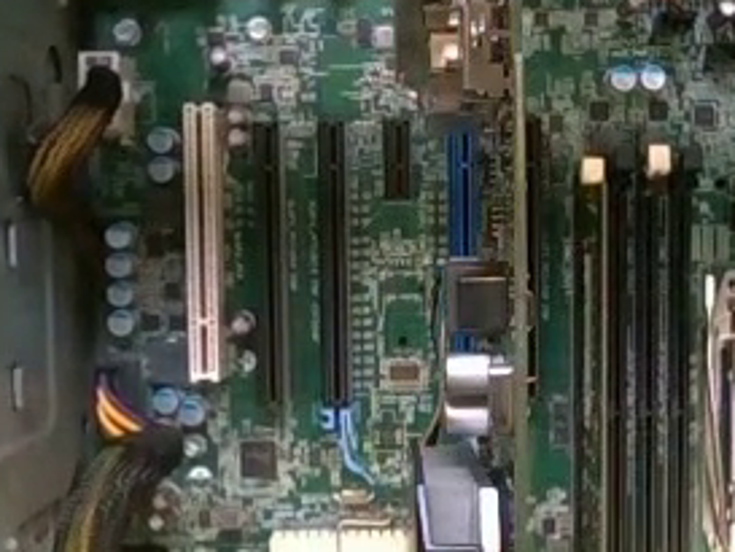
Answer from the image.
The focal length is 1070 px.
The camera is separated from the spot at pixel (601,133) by 335 mm.
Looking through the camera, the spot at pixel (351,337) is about 340 mm away.
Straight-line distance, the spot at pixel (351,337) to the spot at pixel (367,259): 25 mm.
